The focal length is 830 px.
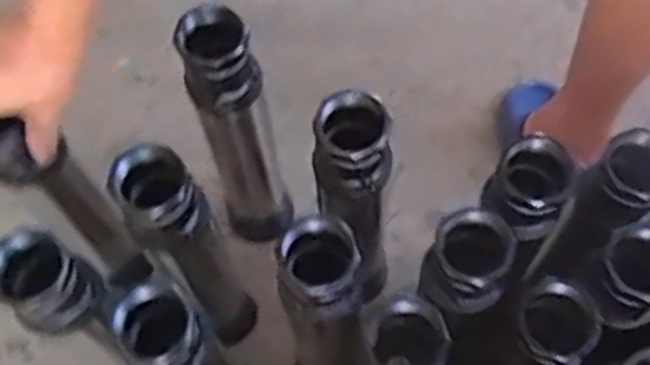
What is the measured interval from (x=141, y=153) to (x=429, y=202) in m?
0.434

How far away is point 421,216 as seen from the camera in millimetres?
946

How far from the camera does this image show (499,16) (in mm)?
1077

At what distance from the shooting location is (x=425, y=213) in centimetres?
94.8

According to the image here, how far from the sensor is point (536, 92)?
981 mm

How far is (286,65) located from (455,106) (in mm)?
224

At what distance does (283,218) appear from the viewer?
0.957 meters

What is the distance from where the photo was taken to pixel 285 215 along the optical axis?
3.134ft

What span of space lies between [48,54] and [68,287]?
16.0 cm

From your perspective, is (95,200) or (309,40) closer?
(95,200)

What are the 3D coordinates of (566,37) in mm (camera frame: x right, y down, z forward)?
(310, -186, 1043)

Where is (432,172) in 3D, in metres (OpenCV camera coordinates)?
(0.125, -0.011, 0.954)

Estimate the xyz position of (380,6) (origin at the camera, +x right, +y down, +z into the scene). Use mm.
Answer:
(75, -235, 1103)

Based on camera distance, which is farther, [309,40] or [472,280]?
[309,40]

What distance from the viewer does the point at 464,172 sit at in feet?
3.167

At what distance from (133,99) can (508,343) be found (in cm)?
52.7

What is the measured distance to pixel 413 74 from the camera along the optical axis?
1.049 metres

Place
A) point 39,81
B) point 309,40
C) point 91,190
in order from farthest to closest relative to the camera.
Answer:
point 309,40
point 91,190
point 39,81

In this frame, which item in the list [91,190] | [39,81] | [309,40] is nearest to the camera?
[39,81]

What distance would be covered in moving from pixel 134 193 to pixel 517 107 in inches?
20.24

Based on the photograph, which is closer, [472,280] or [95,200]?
[472,280]

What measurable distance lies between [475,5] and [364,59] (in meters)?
0.169

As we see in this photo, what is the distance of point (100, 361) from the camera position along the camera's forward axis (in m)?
0.894
